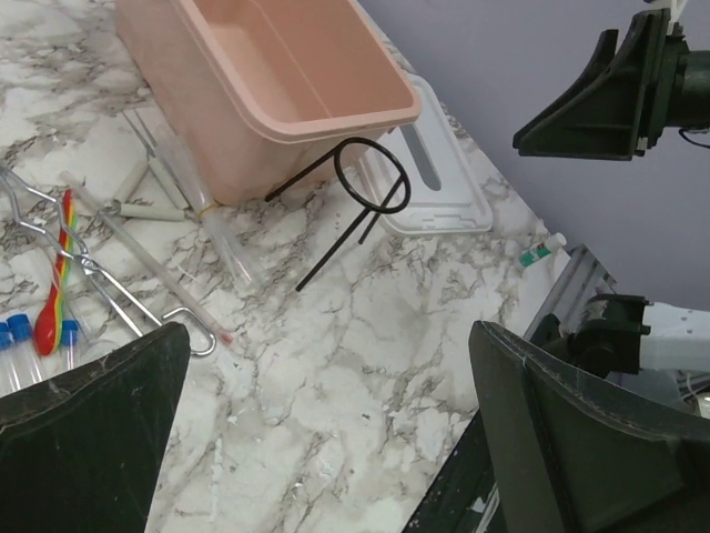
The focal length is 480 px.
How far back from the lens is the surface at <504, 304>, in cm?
Approximately 65.4 centimeters.
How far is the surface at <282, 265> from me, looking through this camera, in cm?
Somewhere near 48.9 centimeters.
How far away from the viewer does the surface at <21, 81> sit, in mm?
430 millimeters.
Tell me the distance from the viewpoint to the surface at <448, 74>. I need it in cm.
I'd say 82.9 centimeters.
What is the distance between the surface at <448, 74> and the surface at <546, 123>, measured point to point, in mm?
The distance is about 509 millimeters.
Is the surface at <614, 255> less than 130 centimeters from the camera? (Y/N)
Y
